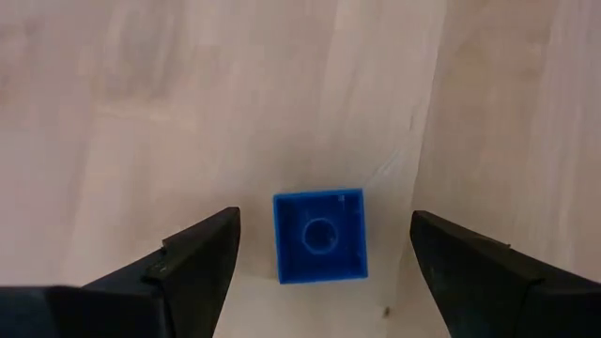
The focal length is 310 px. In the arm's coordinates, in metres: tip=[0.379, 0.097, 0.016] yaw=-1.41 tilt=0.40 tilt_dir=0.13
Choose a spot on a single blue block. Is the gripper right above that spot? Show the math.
Single blue block: pixel (319, 236)
Where the gripper would land: (330, 224)
Gap right in the picture: about -0.005 m
Gap up in the picture: about -0.003 m
Picture right, in the arm's axes = (cos(yaw), sin(yaw)) = (cos(-1.41), sin(-1.41)) = (0.160, -0.987)
Picture up, in the arm's axes = (-sin(yaw), cos(yaw)) = (0.987, 0.160)
Move = gap right * picture right + gap up * picture up = -0.005 * (0.160, -0.987) + (-0.003) * (0.987, 0.160) = (-0.004, 0.004) m
Goal = tip + move = (0.379, 0.097) + (-0.004, 0.004) = (0.375, 0.101) m
Distance to move = sqrt((-0.004)^2 + 0.004^2) = 0.006 m
Lined up (within 0.02 m)? 0.006 < 0.02, so yes
